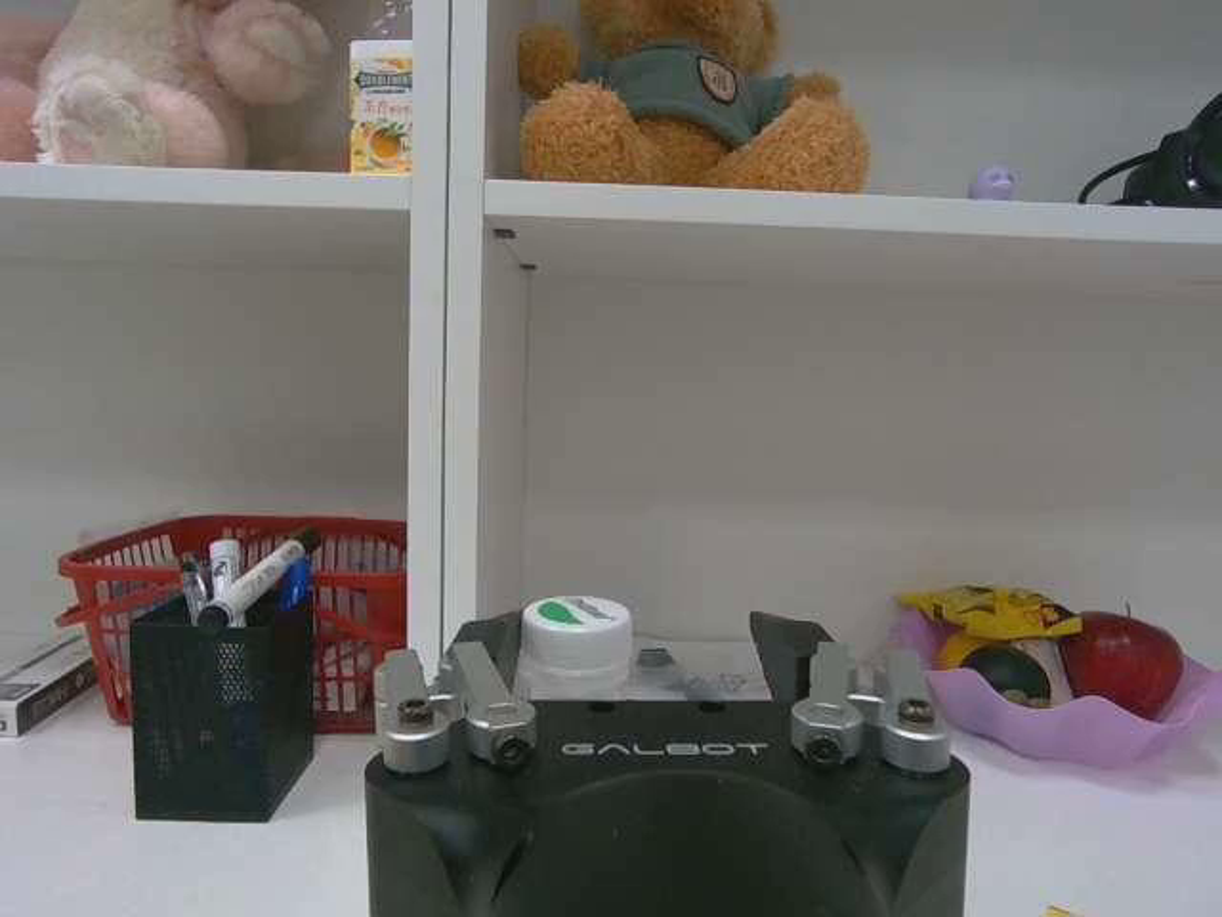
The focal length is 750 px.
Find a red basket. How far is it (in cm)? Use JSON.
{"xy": [125, 574], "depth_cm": 46.3}
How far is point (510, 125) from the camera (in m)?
0.460
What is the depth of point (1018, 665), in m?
0.517
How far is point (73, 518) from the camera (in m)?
0.649
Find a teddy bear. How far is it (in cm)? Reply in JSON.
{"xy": [125, 106], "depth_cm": 39.5}
